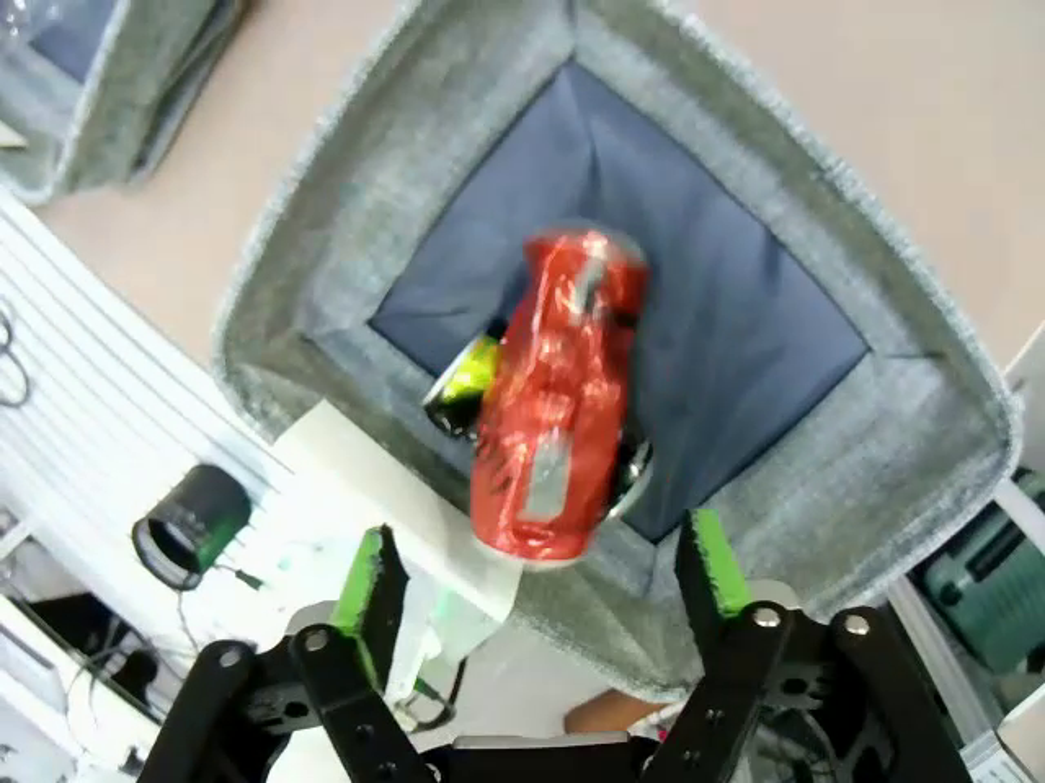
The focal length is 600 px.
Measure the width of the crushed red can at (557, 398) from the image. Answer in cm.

5.2 cm

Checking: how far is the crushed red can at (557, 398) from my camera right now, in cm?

21.1 cm

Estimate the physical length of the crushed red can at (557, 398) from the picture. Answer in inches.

4.9 in

